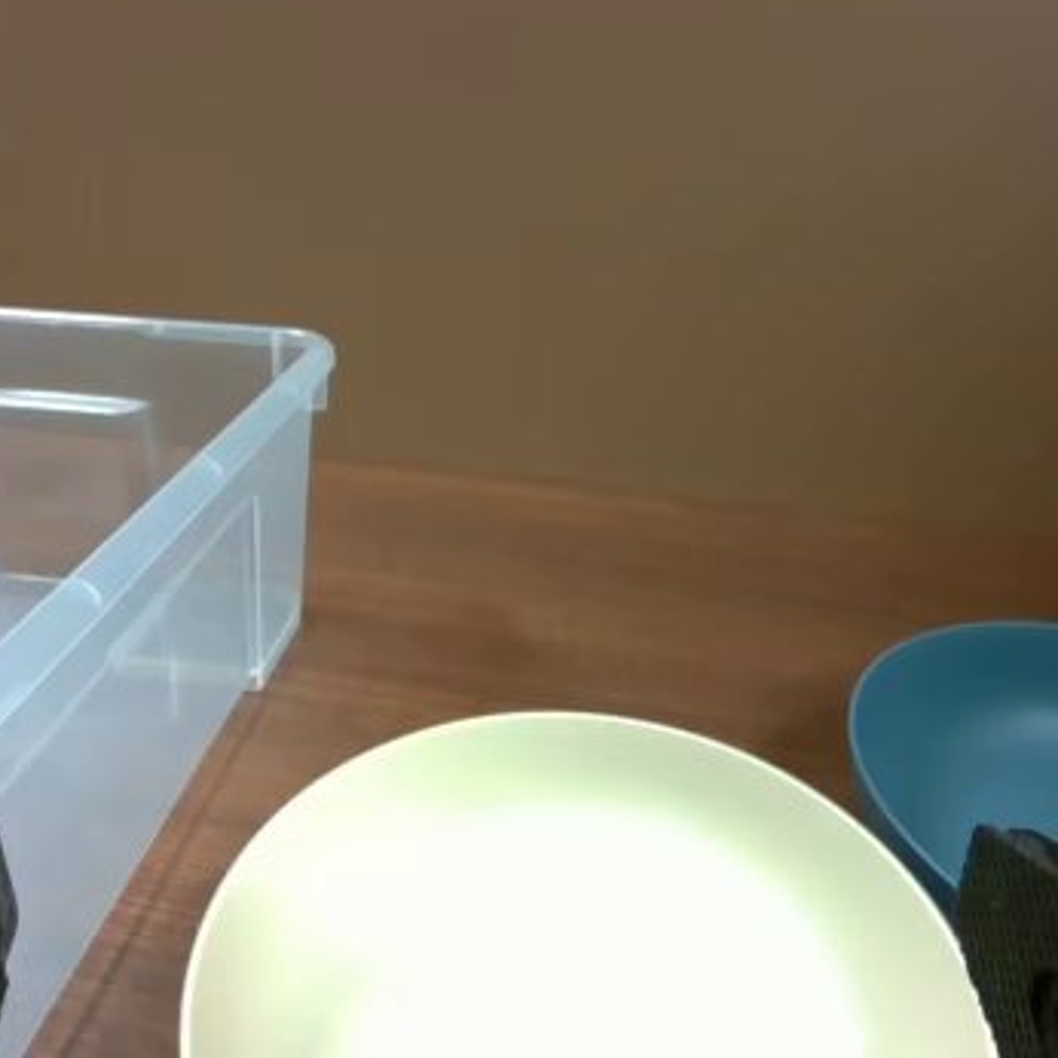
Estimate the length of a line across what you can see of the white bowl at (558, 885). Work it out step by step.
Physical size: about 19.6 cm
Edge pixels: (221, 885), (915, 885)
Size in the image = 915 - 221 = 694 px
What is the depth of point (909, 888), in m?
0.283
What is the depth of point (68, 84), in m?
0.580
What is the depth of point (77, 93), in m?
0.581
